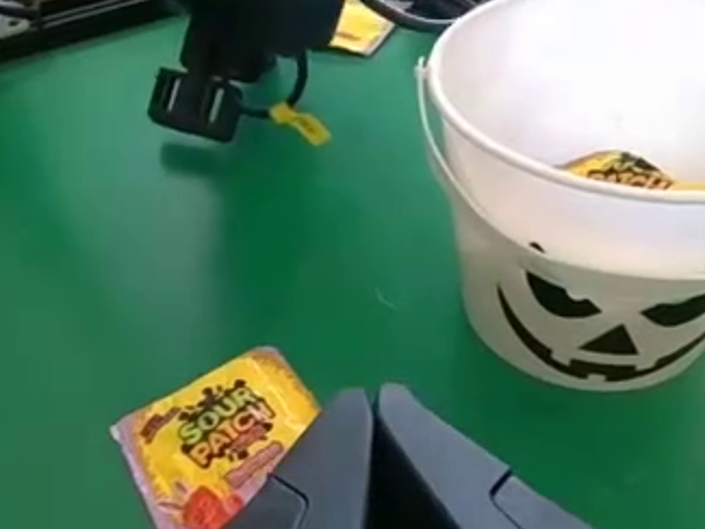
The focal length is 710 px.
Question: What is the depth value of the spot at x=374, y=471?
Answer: approximately 3.2 in

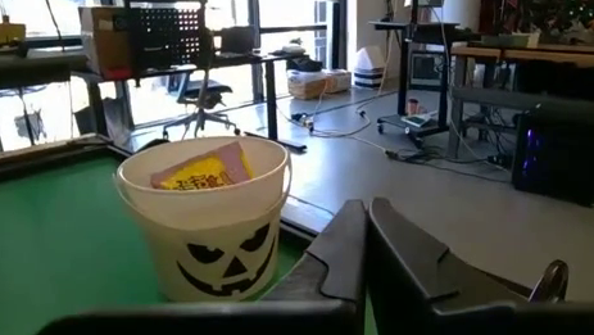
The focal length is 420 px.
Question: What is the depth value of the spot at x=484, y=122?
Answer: approximately 127.3 in

